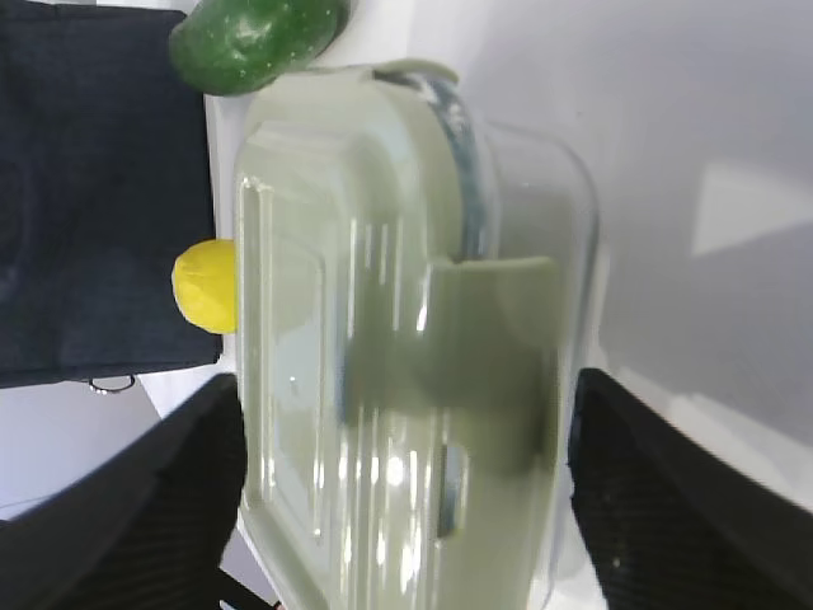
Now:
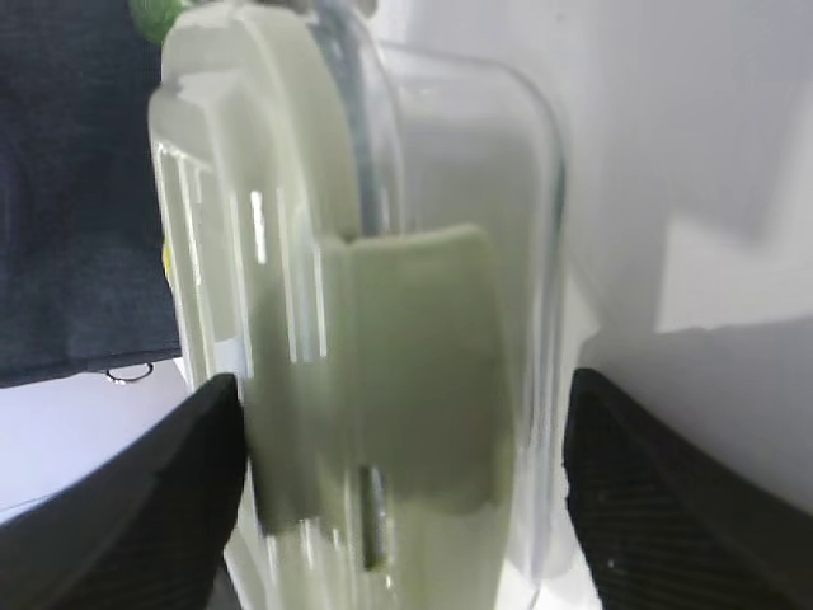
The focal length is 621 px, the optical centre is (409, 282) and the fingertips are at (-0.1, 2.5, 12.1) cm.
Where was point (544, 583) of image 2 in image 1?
[556, 585]
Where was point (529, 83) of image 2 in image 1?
[575, 156]
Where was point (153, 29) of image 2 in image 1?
[195, 72]
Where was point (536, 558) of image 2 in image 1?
[548, 563]
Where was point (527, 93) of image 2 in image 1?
[573, 163]
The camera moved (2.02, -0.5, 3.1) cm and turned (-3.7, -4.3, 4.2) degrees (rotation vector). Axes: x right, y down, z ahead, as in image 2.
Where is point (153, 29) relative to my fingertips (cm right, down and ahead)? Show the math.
In image 1: (195, 72)
Lens distortion: small
Corrected for the turn = (195, 72) rotated by (3.7, 4.3, -4.2) degrees = (225, 47)
Parallax in x = 225 − 153 = 72 px
Pixels from centre = 225 − 409 = -184 px
Depth = (focal length × move right − pixels from centre × move ahead) ÷ parallax = (621 × 2.02 − (-184) × 3.1) ÷ 72 = (1254.42 − (-570.4)) ÷ 72 = 1824.82 ÷ 72 = 25.3 cm
Right of the camera ≈ -10.3 cm
Down from the camera ≈ -10.2 cm
Offset = (right, down, depth) − fingertips = (-10.3, -10.2, 25.3) − (-0.1, 2.5, 12.1) = (-10.2, -12.7, 13.2) cm
If I closed now, would that point be between the fingertips? no
